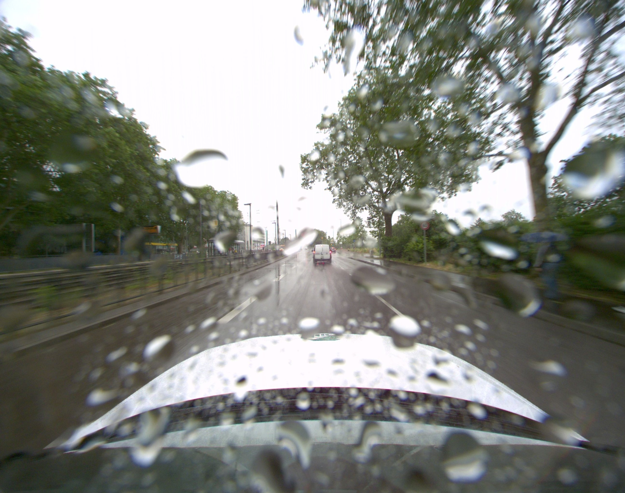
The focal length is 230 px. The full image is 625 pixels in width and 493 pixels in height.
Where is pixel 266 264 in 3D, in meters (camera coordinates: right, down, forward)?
(-4.15, 1.55, 19.18)

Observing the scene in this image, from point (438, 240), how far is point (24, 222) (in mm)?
55107

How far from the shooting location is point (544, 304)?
18.1 ft

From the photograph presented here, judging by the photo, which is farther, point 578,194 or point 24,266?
point 578,194

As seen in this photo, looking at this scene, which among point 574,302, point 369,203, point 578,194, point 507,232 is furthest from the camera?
point 578,194

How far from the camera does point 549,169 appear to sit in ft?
25.6

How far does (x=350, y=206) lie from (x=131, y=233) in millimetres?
53631

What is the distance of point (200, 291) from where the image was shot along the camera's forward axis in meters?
8.19

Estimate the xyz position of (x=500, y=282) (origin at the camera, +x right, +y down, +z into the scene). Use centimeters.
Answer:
(698, 138, 887)

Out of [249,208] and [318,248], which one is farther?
[318,248]

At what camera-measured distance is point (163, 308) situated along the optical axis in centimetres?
609

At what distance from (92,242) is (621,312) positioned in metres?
39.0

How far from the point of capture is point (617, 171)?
27.5m

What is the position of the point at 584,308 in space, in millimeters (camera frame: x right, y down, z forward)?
(5812, 1356, 5078)

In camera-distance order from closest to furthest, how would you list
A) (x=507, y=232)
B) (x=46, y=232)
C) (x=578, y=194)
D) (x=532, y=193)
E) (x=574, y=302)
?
(x=574, y=302) < (x=532, y=193) < (x=507, y=232) < (x=578, y=194) < (x=46, y=232)

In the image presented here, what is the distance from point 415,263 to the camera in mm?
17063

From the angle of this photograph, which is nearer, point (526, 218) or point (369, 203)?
point (526, 218)

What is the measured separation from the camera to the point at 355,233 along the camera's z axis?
58.0 meters

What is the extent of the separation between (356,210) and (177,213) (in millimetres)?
34267

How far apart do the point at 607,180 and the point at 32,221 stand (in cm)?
7820

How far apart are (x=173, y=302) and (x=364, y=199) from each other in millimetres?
28595

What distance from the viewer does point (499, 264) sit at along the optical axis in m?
9.94

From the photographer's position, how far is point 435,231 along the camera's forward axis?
2523 cm
